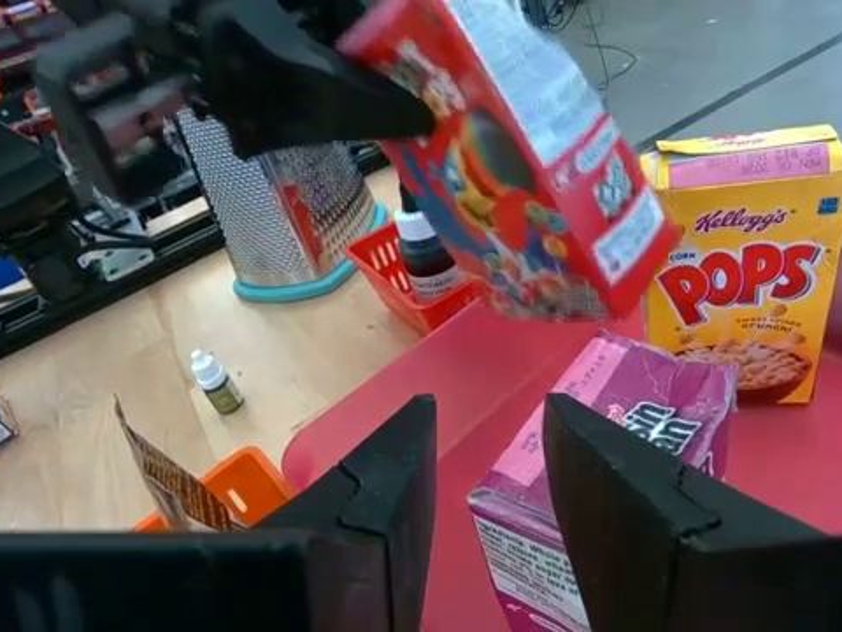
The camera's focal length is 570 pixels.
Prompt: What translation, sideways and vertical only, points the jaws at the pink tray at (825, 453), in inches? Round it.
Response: right: 7; down: 4

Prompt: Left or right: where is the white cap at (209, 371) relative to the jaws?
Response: left

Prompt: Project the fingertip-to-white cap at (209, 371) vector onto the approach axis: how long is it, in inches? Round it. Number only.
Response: 9

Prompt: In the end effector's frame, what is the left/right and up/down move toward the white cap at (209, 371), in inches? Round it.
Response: left: 6; down: 4

